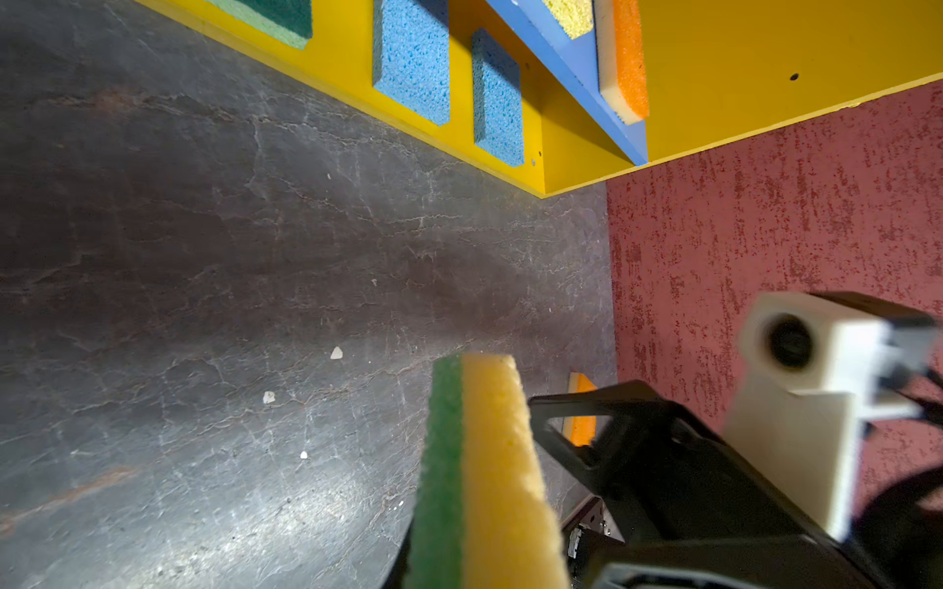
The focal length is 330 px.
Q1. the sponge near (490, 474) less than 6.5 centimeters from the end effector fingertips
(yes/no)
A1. Yes

